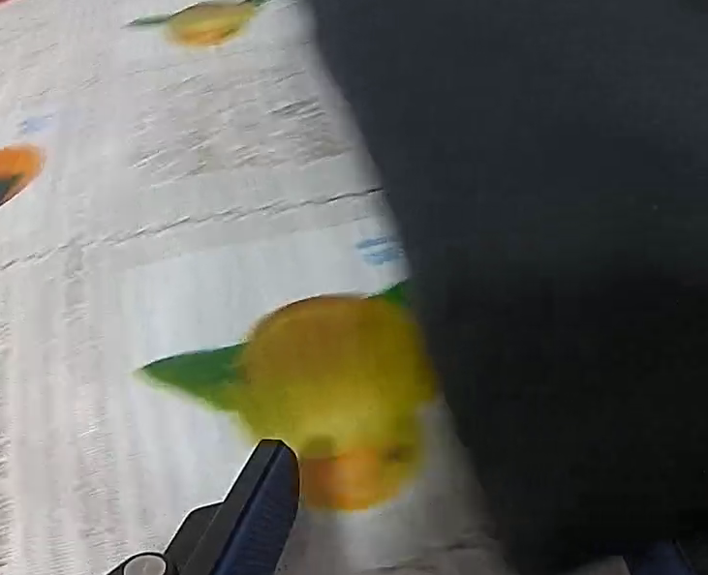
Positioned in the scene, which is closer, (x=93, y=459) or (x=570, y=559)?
(x=570, y=559)

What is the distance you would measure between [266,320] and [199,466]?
4.6 centimetres

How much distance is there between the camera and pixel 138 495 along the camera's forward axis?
0.417 ft

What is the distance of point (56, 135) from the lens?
224 millimetres

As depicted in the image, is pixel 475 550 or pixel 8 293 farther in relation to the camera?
pixel 8 293

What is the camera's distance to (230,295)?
6.65 inches

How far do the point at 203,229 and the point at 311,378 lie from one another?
0.217 ft

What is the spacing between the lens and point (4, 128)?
0.752 ft

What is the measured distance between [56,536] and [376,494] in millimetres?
77

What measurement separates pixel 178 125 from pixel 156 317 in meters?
0.10

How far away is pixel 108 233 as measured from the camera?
0.606 ft

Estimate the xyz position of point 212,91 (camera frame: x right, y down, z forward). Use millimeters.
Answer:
(-63, -84, 245)

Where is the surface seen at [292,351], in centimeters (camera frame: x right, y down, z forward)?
(-1.6, 1.7, 15.6)

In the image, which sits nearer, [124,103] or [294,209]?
[294,209]

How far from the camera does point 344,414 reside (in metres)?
0.14

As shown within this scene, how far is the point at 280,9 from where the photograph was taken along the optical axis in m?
0.31

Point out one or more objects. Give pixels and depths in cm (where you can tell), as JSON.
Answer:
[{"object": "dark garment", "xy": [615, 227]}, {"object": "fruit-print worktop", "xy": [7, 324], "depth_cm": 15.9}]

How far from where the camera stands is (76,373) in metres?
0.15
